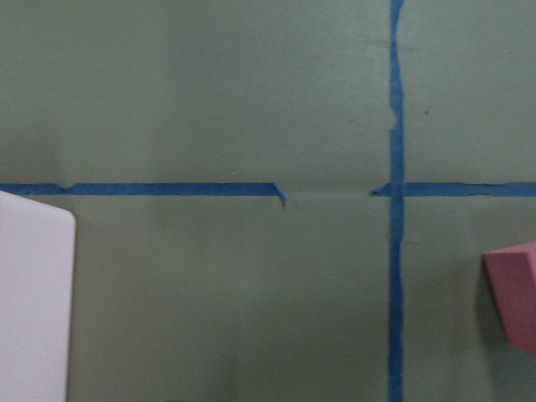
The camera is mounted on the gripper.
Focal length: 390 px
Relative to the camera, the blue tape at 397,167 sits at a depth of two hundred eighty-seven millimetres.
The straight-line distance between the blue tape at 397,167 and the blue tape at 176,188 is one hundred seventy-one millimetres.
